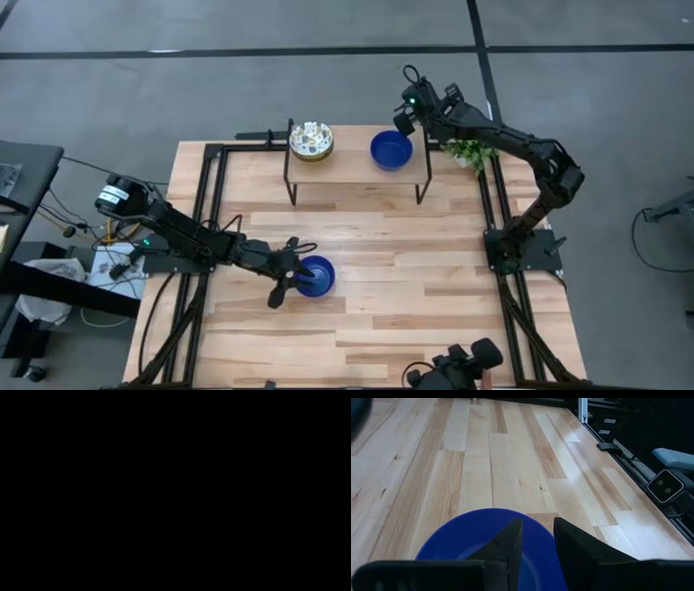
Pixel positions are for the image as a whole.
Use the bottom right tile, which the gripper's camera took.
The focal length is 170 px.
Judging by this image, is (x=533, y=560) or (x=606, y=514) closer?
(x=533, y=560)

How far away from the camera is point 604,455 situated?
0.394 meters

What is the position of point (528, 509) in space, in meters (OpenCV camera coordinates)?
(0.006, 0.018, 0.242)

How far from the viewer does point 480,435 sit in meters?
0.366

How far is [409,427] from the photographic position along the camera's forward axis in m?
0.341

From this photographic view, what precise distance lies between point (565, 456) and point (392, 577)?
14.11 inches

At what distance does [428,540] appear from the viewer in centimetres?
13.7

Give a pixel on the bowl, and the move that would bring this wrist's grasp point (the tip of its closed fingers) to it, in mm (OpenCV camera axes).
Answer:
(475, 538), offset (-59, 23, 64)

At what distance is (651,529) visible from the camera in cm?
25.2

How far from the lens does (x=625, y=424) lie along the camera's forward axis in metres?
0.657

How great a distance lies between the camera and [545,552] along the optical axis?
166 mm

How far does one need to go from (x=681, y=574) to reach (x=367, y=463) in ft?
1.144

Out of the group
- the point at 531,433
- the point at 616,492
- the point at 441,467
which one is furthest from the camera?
the point at 531,433

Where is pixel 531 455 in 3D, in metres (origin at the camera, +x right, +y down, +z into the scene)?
(0.015, -0.081, 0.343)

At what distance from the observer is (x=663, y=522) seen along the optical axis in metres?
0.268

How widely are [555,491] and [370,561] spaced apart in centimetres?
23.9

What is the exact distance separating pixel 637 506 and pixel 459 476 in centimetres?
29.1

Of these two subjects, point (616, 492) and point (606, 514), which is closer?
point (606, 514)
